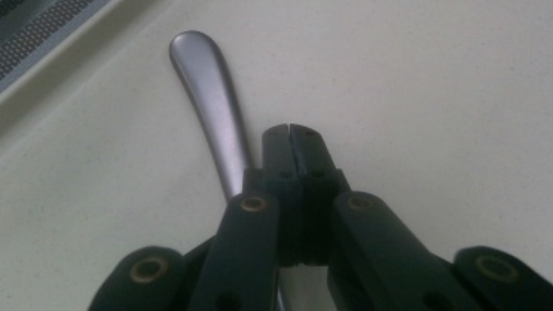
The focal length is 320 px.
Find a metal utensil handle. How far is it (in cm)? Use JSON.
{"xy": [211, 100], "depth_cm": 11.8}
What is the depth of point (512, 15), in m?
0.134
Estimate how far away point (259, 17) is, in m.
0.131
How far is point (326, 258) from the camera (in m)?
0.078
